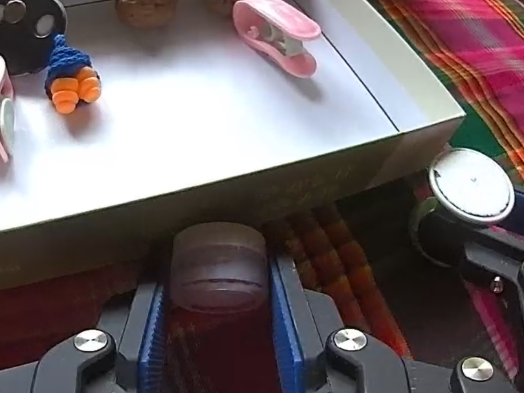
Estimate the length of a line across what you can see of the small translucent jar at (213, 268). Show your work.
Actual size ~ 2.6 cm
Endpoints: (170, 264), (269, 274)
Size in the image = sqrt((269 - 170)**2 + (274 - 264)**2) = 100 px
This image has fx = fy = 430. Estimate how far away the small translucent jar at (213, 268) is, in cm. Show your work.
Depth = focal length * actual size / size in the image = 430 * 2.6 / 100 = 11.2 cm
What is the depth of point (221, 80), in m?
0.182
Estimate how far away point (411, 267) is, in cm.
13.8
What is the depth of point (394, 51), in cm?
16.9
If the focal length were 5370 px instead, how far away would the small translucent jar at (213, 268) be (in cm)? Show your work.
Depth = focal length * actual size / size in the image = 5370 * 2.6 / 100 = 139.6 cm
